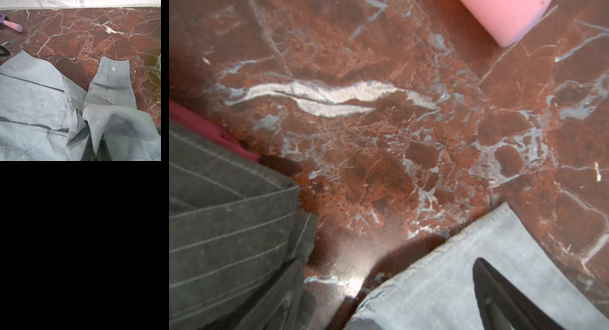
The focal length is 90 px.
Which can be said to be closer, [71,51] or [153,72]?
[153,72]

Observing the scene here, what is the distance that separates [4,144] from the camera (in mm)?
291

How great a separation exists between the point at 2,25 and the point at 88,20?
40.5cm

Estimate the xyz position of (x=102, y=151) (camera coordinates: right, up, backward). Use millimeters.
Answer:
(16, -47, -63)

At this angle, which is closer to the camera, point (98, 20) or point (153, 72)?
point (153, 72)

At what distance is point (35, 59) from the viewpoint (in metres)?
0.346

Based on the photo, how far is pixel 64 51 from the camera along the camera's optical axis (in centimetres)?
33.9

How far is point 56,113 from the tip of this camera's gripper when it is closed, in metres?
0.202

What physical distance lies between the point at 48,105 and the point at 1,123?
0.152m

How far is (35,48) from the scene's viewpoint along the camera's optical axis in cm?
38.2

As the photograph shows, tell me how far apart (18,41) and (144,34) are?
0.484 meters

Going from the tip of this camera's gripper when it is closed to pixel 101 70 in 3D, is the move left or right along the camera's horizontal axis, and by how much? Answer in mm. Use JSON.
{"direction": "right", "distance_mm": 52}

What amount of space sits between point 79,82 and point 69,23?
0.232m

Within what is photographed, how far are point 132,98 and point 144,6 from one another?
0.326 meters

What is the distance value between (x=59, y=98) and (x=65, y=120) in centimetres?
6.3

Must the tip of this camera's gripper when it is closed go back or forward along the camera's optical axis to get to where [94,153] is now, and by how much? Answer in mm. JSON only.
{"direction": "back", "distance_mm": 28}

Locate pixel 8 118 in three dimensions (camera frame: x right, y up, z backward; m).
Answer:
(-0.217, -0.111, -0.320)

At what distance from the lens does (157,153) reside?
167 mm

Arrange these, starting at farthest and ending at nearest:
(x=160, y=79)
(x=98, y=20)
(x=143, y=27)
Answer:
1. (x=98, y=20)
2. (x=143, y=27)
3. (x=160, y=79)

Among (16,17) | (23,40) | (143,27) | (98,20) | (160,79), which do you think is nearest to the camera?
(160,79)

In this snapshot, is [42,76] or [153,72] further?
[42,76]

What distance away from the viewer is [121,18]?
0.310 m

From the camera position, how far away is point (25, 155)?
266 millimetres

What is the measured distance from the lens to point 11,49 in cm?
41.7

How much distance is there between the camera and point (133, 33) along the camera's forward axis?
0.280 metres

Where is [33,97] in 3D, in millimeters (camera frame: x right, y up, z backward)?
(-143, -51, -311)

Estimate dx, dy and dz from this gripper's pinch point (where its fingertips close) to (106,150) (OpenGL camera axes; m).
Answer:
(0.005, 0.004, 0.030)
